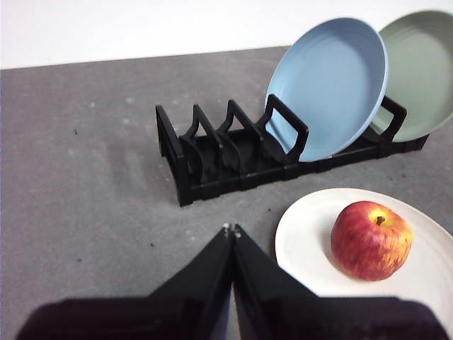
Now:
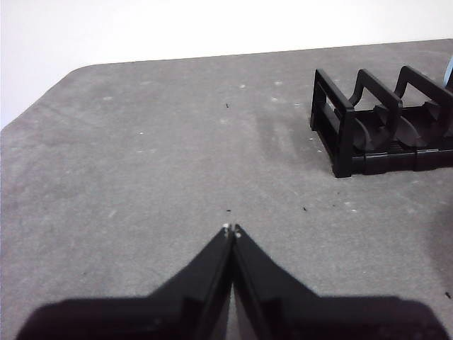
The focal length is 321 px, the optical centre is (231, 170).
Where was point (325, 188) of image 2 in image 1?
[171, 219]
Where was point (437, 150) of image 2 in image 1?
[255, 174]
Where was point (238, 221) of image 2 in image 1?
[90, 269]
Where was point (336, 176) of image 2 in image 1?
[180, 205]
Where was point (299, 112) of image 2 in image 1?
[150, 136]
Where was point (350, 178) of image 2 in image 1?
[191, 206]
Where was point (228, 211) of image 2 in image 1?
[79, 261]
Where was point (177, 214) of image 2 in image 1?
[24, 274]
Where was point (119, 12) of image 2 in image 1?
out of view
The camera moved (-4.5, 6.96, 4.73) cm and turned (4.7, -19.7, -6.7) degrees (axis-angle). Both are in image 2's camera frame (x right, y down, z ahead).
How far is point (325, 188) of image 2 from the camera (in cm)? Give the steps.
Match in image 1: (171, 219)
Lens distortion: small
Corrected for the turn = (171, 219) rotated by (-4.7, 19.7, 6.7) degrees = (275, 245)
Parallax in y = 245 - 188 = 57 px
Pixels from centre = 245 - 170 = 75 px
Depth = (focal length × move down - pixels from centre × move ahead) / parallax = (321 × 6.96 - 75 × 4.73) / 57 = (2234.16 - 354.75) / 57 = 1879.41 / 57 = 33.0 cm
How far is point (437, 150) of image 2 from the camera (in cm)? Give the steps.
Match in image 1: (255, 174)
Lens distortion: small
Corrected for the turn = (255, 174) rotated by (-4.7, 19.7, 6.7) degrees = (372, 212)
Parallax in x = 372 - 437 = -65 px
Pixels from centre = 372 - 231 = 141 px
Depth = (focal length × move right - pixels from centre × move ahead) / parallax = (321 × (-4.5) - 141 × 4.73) / (-65) = (-1444.5 - 666.93) / (-65) = -2111.43 / (-65) = 32.5 cm
